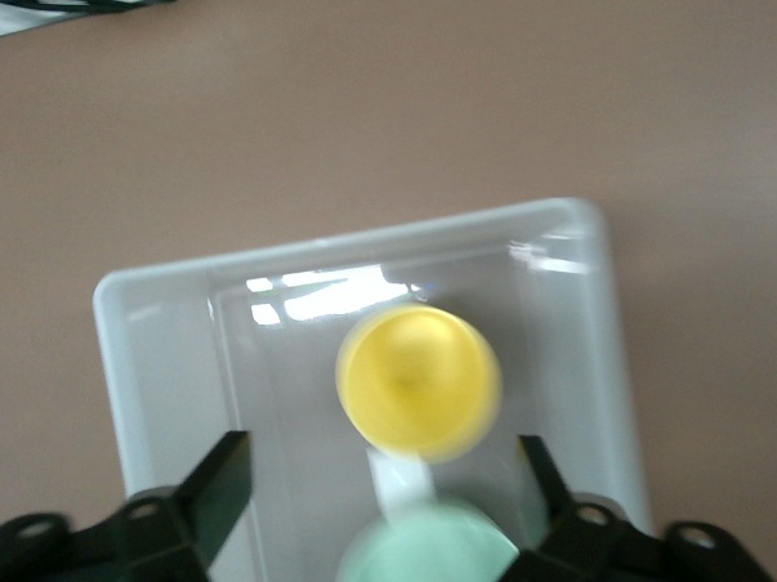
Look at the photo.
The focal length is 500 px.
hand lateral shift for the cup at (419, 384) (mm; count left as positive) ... -12
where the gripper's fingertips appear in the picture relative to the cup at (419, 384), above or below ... below
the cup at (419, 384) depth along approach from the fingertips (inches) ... 4.9
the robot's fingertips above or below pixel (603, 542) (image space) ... above
